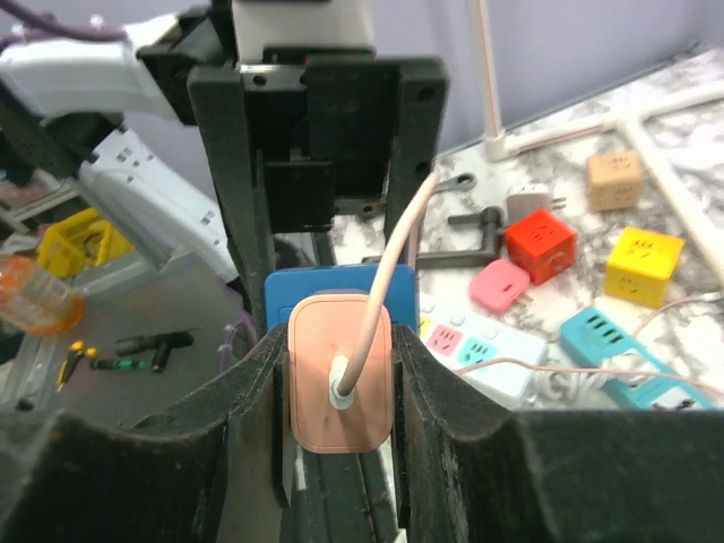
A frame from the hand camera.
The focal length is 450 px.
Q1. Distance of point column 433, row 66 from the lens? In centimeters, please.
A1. 19.0 centimeters

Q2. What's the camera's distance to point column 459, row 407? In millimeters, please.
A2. 77 millimeters

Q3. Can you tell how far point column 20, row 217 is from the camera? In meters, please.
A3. 2.037 meters

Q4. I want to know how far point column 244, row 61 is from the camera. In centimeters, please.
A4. 19.3 centimeters

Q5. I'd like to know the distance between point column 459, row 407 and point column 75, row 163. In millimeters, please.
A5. 488 millimeters

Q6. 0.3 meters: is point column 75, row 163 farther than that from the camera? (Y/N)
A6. Y

